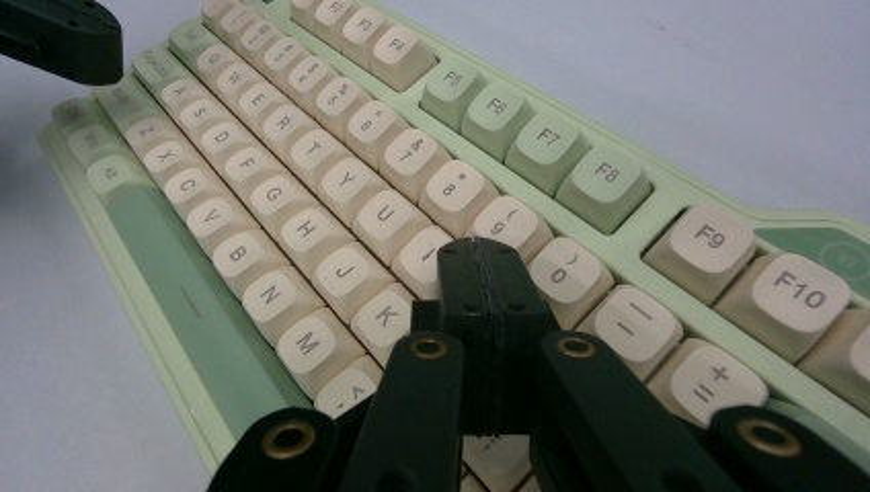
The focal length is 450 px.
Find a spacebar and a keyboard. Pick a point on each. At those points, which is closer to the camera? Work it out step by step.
Spacebar: at (251, 388), depth ≈ 11.1 cm
Keyboard: at (306, 144), depth ≈ 14.6 cm
Depths: 11.1 < 14.6
Closer: spacebar
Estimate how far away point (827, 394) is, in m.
0.088
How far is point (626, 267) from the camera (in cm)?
11.0
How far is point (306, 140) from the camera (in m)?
0.147
